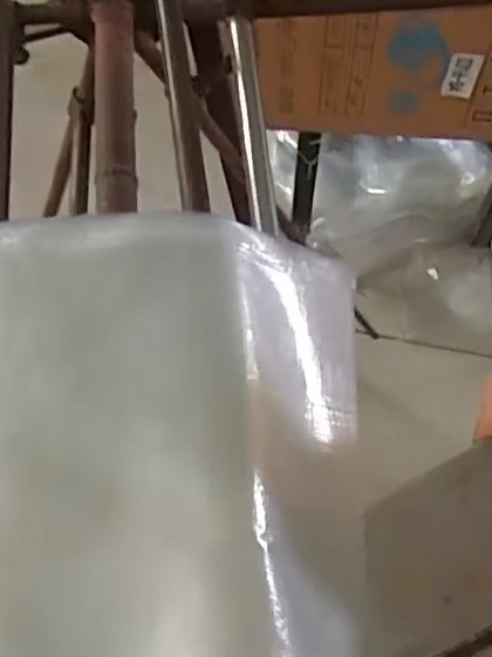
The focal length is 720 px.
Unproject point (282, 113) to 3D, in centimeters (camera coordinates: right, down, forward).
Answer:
(5.1, -29.4, 100.3)

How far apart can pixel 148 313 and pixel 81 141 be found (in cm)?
37.4

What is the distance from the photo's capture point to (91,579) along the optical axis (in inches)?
13.22

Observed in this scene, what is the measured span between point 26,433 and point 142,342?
0.07m

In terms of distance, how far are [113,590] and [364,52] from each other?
767 millimetres

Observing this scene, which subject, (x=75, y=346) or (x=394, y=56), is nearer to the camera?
(x=75, y=346)

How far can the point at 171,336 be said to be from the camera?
39.0 centimetres

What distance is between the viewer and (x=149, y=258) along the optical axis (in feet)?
1.34

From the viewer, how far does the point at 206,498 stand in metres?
0.36

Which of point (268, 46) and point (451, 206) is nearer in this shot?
point (268, 46)

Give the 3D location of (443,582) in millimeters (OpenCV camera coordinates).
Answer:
(114, 147, 402)

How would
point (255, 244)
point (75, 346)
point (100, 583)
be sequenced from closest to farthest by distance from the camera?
point (100, 583)
point (75, 346)
point (255, 244)

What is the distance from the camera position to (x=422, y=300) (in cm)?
135.8

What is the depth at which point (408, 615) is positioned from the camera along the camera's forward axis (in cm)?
40.0

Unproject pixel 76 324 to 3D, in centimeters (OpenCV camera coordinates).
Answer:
(-8.9, -0.2, 38.5)

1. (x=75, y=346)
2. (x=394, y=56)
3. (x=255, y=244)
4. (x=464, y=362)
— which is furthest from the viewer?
(x=464, y=362)

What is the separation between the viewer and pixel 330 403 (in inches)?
17.36

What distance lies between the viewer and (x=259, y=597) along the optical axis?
33.6 centimetres

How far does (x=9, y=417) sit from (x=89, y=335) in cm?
5.8

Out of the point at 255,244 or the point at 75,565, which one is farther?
the point at 255,244

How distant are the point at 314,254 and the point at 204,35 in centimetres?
35.9

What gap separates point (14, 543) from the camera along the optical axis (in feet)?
1.10

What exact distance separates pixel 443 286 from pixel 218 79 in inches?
29.84
